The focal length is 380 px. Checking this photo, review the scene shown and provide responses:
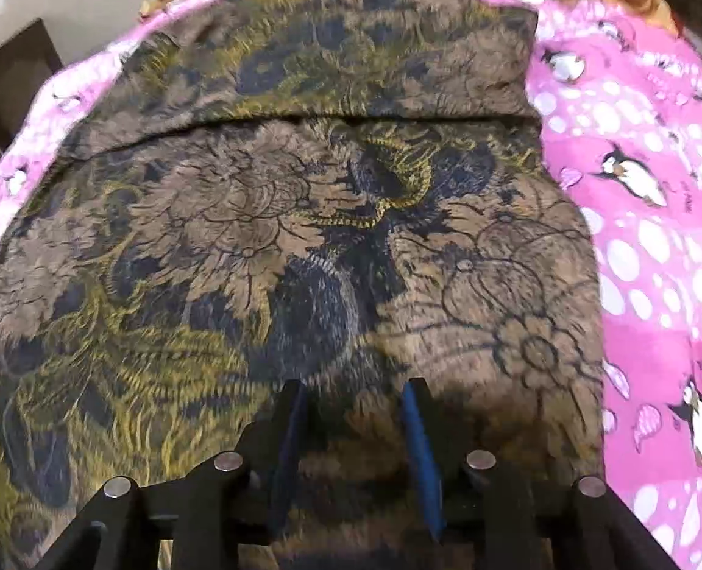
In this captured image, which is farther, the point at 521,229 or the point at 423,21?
the point at 423,21

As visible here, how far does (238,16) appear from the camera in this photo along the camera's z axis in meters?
0.313

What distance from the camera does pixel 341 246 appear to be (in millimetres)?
156

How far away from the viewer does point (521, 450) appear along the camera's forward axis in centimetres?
9.9

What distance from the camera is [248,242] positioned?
16.8 centimetres

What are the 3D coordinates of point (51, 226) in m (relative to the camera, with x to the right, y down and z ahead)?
(-0.240, -0.048, 0.228)

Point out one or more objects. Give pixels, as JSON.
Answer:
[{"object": "pink penguin bedspread", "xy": [690, 250]}]

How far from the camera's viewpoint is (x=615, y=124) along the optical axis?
0.190 meters

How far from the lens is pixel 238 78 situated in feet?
0.853

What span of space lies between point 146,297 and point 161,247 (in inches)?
1.26

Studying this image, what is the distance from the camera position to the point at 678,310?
131mm

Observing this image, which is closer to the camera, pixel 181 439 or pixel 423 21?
pixel 181 439

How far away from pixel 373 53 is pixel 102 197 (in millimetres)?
225

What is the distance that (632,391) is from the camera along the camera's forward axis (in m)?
0.117

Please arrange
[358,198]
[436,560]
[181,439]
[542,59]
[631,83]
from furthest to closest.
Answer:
[542,59], [631,83], [358,198], [181,439], [436,560]

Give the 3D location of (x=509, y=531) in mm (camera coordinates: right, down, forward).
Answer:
(28, 44, 52)

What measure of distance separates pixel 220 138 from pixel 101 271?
11.6cm

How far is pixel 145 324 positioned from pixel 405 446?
0.124m
